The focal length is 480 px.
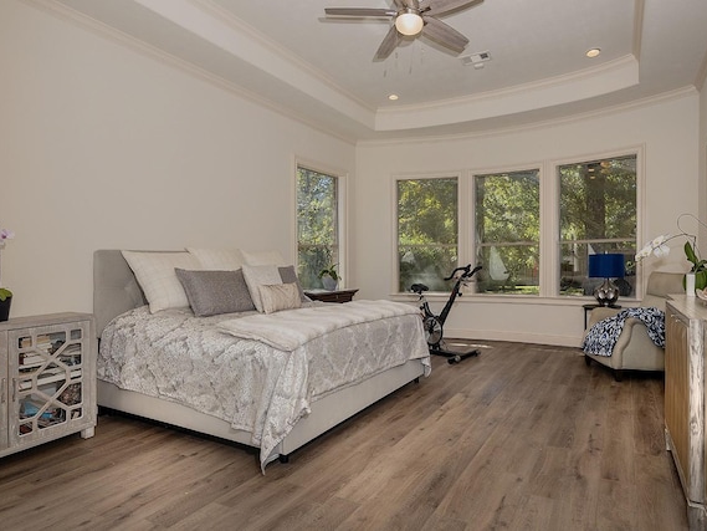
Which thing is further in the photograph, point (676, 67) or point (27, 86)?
point (676, 67)

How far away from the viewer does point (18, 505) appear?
84.7 inches

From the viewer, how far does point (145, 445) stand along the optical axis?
2.86 m

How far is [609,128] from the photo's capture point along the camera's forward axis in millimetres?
5720

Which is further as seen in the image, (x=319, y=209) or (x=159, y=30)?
(x=319, y=209)

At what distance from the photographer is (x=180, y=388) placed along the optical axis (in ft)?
9.43

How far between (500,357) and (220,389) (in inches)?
144

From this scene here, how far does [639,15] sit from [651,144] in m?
2.08

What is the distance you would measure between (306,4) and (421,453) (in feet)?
11.0

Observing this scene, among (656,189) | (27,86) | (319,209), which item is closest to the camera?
(27,86)

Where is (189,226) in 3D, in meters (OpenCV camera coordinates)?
(-1.48, -0.35, 4.32)

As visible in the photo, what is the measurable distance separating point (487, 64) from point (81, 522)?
4.95m

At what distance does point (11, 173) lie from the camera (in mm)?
3009

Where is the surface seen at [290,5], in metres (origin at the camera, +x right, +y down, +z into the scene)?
(-0.50, -2.03, 3.75)

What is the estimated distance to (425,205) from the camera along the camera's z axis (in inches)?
274

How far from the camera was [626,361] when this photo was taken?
4340 millimetres

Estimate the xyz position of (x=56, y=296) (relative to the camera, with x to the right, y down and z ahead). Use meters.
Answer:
(-2.03, 0.21, 3.26)

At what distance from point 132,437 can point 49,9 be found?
9.44 feet

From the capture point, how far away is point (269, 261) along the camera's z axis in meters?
4.64

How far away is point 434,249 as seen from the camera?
6.92 meters

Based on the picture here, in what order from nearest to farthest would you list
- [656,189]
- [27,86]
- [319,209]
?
[27,86] < [656,189] < [319,209]

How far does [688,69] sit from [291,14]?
3680mm

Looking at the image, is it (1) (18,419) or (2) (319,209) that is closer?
(1) (18,419)
